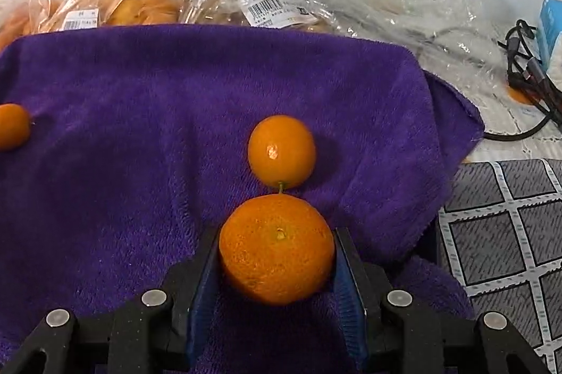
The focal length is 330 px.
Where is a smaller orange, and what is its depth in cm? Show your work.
Location: (280, 152)
Edges: (272, 115), (290, 187)
Apparent size = sqrt((290 - 272)^2 + (187 - 115)^2) = 74 px
True size: about 3.2 cm
Distance = focal length * true size / apparent size = 330 * 3.2 / 74 = 14.3 cm
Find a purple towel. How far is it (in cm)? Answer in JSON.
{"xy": [79, 219], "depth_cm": 14.1}
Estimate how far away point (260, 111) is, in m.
0.186
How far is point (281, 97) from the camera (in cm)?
19.1
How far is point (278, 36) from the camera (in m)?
0.189
